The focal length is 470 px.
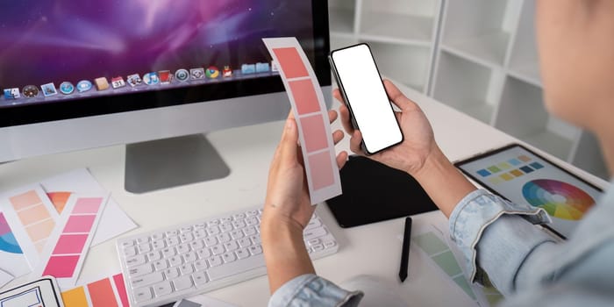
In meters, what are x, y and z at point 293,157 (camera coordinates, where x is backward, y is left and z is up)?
(-0.61, 0.02, -0.01)

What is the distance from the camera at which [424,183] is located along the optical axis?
0.74 meters

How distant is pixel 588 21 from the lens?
1.12ft

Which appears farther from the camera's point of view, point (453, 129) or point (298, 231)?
point (453, 129)

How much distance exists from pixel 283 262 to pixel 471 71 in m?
1.69

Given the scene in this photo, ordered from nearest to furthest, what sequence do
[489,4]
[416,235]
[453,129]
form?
[416,235] < [453,129] < [489,4]

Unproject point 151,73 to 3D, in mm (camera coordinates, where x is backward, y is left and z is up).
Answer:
(-719, 240, 124)

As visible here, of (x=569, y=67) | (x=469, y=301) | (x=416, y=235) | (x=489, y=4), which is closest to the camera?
(x=569, y=67)

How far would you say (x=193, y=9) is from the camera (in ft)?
2.32

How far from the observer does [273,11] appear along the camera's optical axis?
2.47 feet

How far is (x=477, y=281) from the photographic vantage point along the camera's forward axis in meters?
0.62

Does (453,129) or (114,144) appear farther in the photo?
(453,129)

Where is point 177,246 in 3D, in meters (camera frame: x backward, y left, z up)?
(-0.64, 0.18, -0.13)

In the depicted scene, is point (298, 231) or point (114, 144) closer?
point (298, 231)

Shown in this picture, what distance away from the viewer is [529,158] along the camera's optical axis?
35.9 inches

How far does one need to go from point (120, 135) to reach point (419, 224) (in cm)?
49

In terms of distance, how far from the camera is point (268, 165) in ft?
2.85

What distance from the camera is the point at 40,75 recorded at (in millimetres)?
663

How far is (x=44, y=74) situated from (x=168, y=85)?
172 millimetres

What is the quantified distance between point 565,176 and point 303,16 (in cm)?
55

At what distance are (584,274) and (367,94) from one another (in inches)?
19.6

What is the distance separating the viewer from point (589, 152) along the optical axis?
1.64m

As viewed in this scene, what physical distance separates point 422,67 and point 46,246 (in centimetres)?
182
